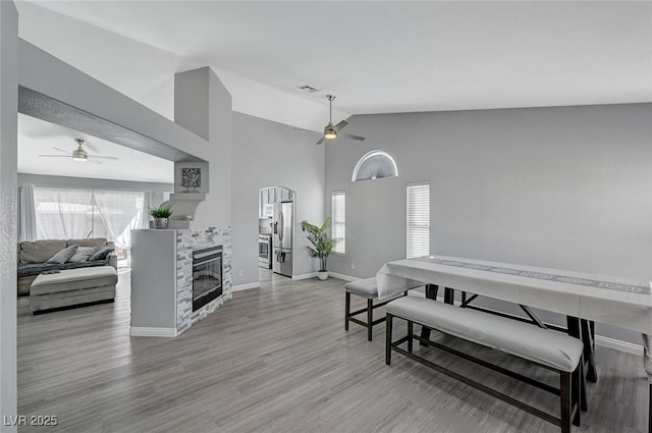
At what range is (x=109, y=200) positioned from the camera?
7688 millimetres

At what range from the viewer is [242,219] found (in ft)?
17.7

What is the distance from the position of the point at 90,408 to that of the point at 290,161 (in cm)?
494

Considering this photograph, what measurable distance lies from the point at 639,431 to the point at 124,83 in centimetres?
615

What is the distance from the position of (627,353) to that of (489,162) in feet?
8.79

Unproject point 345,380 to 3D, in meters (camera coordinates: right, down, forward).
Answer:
(0.18, 1.49, 2.48)

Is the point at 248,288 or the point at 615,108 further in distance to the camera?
the point at 248,288

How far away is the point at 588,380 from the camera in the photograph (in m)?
2.51

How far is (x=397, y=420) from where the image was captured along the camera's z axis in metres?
2.00

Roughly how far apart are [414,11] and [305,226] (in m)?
4.63

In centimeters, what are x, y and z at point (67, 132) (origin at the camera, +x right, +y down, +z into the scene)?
(-424, -137, 447)

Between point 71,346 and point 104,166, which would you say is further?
point 104,166

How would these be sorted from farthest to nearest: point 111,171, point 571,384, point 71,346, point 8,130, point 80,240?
point 111,171 > point 80,240 > point 71,346 > point 571,384 > point 8,130

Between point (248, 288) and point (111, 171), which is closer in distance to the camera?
point (248, 288)

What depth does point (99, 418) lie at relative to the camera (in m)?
2.01

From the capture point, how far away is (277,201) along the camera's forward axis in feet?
24.2

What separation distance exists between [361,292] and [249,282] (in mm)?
2883

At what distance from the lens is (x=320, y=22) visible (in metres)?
2.29

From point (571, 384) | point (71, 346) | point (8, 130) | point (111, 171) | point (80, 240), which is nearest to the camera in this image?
point (8, 130)

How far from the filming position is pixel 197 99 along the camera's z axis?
3975mm

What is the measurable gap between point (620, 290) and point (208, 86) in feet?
16.4

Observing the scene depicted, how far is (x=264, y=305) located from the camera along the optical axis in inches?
178

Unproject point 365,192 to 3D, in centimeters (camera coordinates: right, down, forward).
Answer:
(82, -51, 573)
